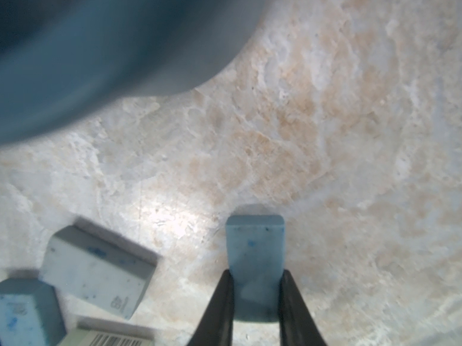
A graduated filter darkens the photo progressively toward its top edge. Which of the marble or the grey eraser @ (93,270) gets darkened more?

the marble

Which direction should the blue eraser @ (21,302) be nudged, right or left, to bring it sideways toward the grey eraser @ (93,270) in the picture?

right

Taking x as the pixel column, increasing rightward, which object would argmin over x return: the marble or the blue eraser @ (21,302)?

the blue eraser

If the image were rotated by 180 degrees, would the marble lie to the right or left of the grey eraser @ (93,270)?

left

